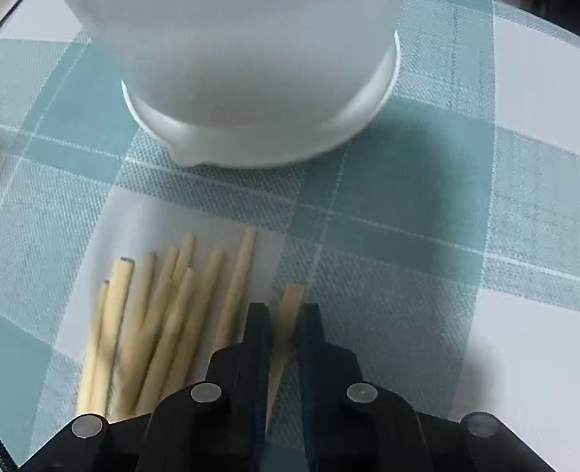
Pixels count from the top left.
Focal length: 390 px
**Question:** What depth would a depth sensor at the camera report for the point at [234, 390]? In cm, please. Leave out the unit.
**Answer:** 8.3

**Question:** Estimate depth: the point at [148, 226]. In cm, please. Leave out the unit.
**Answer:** 12.8

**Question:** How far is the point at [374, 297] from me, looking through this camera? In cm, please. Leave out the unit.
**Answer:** 12.0

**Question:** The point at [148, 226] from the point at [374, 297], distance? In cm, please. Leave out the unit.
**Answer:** 7.9

